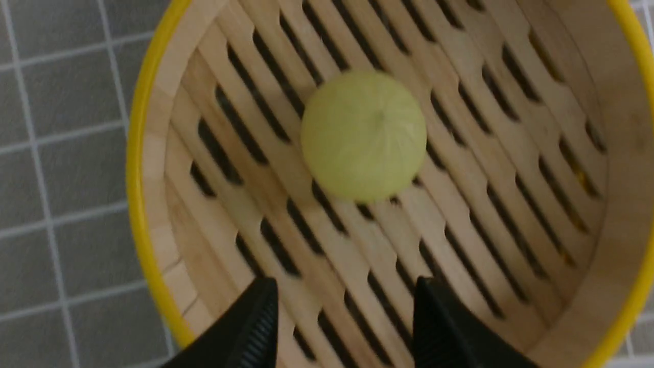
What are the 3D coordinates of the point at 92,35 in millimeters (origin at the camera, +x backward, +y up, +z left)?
(-250, 84, 128)

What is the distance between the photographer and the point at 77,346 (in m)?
0.24

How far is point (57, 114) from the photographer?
0.811 ft

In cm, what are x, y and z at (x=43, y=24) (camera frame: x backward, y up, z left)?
(-24.8, 8.9, 15.4)

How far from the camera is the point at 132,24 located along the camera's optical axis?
0.827ft

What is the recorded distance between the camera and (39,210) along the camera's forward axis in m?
0.24

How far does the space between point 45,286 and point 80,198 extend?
0.05 m

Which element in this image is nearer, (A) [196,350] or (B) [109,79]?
(A) [196,350]

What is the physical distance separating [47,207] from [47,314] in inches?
2.21

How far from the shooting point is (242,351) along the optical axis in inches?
3.20

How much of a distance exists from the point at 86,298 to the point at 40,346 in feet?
0.11

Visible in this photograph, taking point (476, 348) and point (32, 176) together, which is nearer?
point (476, 348)

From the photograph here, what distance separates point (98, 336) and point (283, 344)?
0.11m

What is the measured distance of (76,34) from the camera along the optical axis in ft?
0.82

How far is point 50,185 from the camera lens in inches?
9.66

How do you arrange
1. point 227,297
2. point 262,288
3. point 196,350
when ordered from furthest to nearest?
point 227,297
point 262,288
point 196,350

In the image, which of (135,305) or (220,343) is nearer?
(220,343)

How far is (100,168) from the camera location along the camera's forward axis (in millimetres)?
248

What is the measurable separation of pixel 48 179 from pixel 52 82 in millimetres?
52

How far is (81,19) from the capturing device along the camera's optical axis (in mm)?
250

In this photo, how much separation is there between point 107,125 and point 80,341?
11.5 cm

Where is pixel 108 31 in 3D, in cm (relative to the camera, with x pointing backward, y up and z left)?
(-25.1, 8.5, 12.0)

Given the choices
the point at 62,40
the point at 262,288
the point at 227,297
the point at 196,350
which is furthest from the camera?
the point at 62,40
